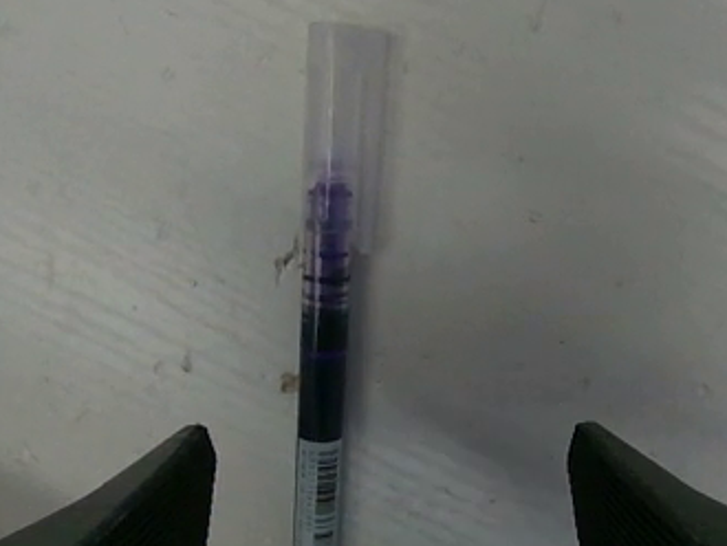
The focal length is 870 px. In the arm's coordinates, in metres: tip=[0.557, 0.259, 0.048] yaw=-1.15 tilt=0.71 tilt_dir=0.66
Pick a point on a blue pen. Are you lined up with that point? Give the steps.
Blue pen: pixel (346, 60)
Where the gripper would land if lowered straight down: (424, 367)
Offset right in the picture: about -0.015 m
Offset up in the picture: about 0.062 m
Picture right, in the arm's axes = (cos(yaw), sin(yaw)) = (cos(-1.15), sin(-1.15)) = (0.408, -0.913)
Picture up, in the arm's axes = (-sin(yaw), cos(yaw)) = (0.913, 0.408)
Move = offset right * picture right + offset up * picture up = -0.015 * (0.408, -0.913) + 0.062 * (0.913, 0.408) = (0.050, 0.039) m
Target = tip + move = (0.557, 0.259) + (0.050, 0.039) = (0.607, 0.298) m
Distance to move = sqrt(0.050^2 + 0.039^2) = 0.063 m
Lined up (within 0.02 m)? 0.063 >= 0.02, so no
